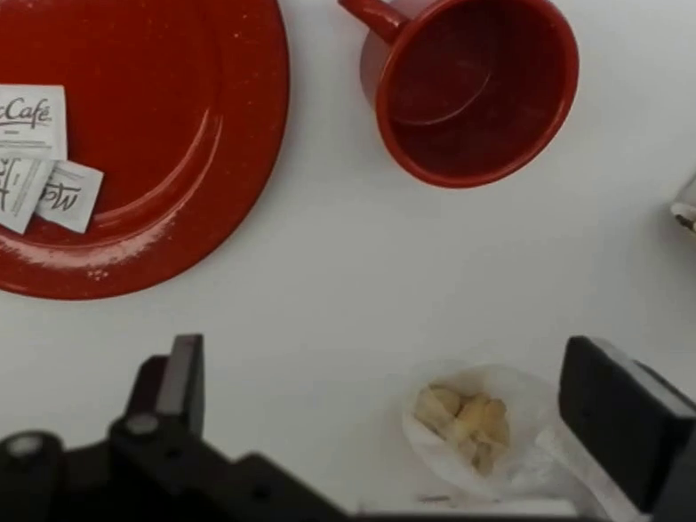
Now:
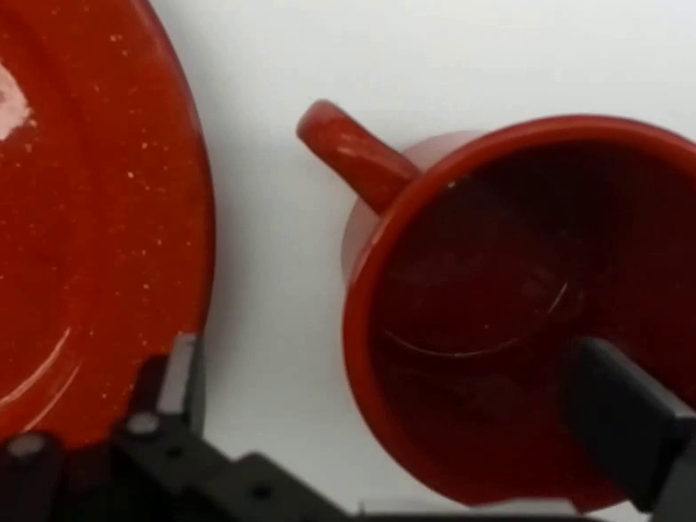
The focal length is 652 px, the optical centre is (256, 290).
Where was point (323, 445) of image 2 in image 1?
[355, 190]
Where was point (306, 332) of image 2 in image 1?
[341, 121]
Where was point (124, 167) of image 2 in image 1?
[232, 31]
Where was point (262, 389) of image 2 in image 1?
[317, 160]
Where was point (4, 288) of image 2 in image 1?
[158, 116]
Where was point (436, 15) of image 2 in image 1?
out of view
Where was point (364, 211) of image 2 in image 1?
[377, 42]
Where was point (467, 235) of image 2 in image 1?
[433, 49]
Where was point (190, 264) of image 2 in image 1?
[276, 86]
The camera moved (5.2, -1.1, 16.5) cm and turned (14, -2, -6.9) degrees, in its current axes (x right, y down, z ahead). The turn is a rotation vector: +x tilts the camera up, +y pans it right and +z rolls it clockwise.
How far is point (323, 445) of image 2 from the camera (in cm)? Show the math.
Same point in image 1: (355, 190)
Lens distortion: small
With the camera's turn undone = (355, 190) rotated by (-14, 2, 6.9) degrees = (380, 364)
Shift in y = 364 - 445 = -81 px
Pixels from centre = 364 - 290 = 74 px
Depth = (focal length × move down - pixels from centre × move ahead) / shift = (652 × (-1.1) - 74 × 16.5) / (-81) = (-717.2 - 1221) / (-81) = -1938.2 / (-81) = 23.9 cm
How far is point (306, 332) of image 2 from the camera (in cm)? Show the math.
Same point in image 1: (341, 121)
Lens distortion: small
With the camera's turn undone = (341, 121) rotated by (-14, 2, 6.9) degrees = (371, 296)
Shift in x = 371 - 306 = 65 px
Pixels from centre = 371 - 256 = 115 px
Depth = (focal length × move right - pixels from centre × move ahead) / shift = (652 × 5.2 - 115 × 16.5) / 65 = (3390.4 - 1897.5) / 65 = 1492.9 / 65 = 23.0 cm
